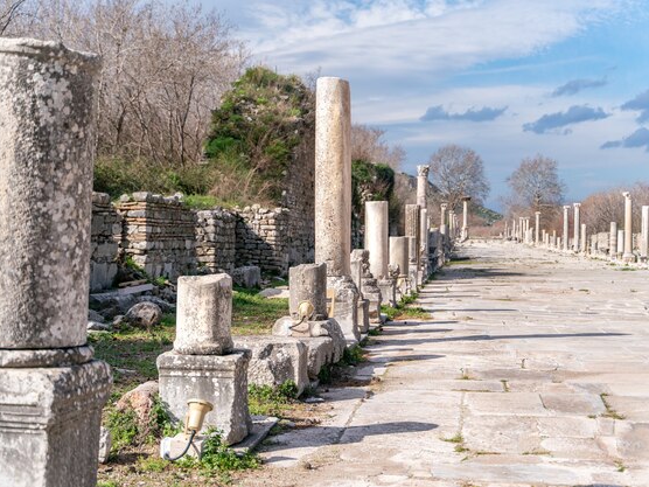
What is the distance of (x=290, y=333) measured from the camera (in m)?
9.48

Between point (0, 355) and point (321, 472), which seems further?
point (321, 472)

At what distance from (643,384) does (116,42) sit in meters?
22.0

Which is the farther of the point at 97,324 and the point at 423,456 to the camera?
the point at 97,324

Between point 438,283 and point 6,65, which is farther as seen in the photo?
point 438,283

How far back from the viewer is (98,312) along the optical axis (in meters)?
13.4

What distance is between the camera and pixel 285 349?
7777mm

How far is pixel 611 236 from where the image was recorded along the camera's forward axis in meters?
45.9

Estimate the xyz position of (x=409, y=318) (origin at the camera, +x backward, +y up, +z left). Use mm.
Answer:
(-15406, -1310, -1484)

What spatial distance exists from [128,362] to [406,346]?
3.89 meters

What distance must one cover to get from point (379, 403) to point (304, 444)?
5.32 feet

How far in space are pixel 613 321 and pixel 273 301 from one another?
6.29 metres

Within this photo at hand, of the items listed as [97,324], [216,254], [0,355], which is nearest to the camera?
[0,355]

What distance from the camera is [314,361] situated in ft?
27.5

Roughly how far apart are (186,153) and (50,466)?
2640 cm

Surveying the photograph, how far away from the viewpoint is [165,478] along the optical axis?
533cm

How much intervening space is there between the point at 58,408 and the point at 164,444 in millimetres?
2734

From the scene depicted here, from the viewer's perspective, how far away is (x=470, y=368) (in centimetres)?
973

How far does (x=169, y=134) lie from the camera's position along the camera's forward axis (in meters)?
28.5

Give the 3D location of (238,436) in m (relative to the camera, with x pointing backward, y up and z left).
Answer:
(-6.08, -1.33, 0.59)

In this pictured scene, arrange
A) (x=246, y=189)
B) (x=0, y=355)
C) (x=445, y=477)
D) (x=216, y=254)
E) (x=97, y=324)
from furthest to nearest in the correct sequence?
(x=246, y=189), (x=216, y=254), (x=97, y=324), (x=445, y=477), (x=0, y=355)

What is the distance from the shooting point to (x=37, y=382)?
9.96 feet

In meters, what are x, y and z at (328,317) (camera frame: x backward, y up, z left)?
(-10.24, -0.86, -0.05)
